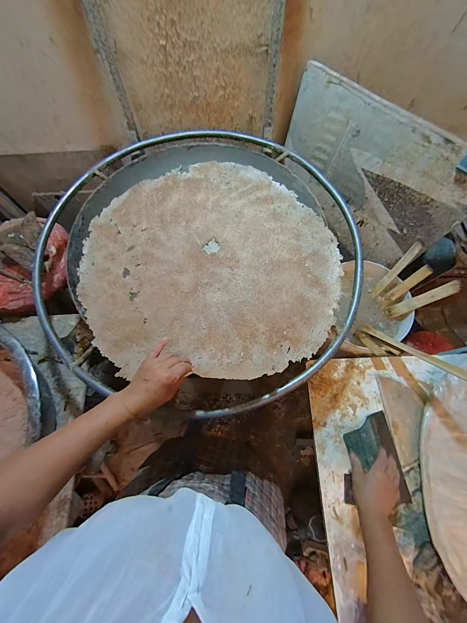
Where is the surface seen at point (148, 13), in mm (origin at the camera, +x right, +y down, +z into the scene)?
(-208, -732, 612)

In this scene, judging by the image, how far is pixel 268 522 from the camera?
0.514 meters

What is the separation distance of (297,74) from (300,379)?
0.887 m

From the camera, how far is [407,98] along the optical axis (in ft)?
2.728

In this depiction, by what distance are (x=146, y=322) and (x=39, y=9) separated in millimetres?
774

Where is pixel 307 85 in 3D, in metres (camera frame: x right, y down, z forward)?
(0.216, -0.658, 0.725)

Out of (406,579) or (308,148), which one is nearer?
(406,579)

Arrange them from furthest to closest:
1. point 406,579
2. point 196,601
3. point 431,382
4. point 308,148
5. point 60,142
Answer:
1. point 60,142
2. point 308,148
3. point 431,382
4. point 406,579
5. point 196,601

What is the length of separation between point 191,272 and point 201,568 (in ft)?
1.599

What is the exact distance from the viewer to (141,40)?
653mm

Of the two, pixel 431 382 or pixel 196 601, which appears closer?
pixel 196 601

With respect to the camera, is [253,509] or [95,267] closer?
[253,509]

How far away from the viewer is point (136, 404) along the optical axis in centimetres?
39.7

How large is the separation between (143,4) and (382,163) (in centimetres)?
73.4

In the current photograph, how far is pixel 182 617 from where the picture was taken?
0.633 feet

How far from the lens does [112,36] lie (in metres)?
0.633

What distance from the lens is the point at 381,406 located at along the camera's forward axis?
26.24 inches

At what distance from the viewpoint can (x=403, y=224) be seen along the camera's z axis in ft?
2.629

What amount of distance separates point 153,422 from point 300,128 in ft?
4.662

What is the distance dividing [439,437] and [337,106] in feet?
3.035

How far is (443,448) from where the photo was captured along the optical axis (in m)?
0.600

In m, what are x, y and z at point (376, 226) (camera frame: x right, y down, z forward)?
(0.500, -0.296, 0.870)

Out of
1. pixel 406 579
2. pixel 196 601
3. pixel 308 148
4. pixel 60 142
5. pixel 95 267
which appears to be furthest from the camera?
pixel 60 142
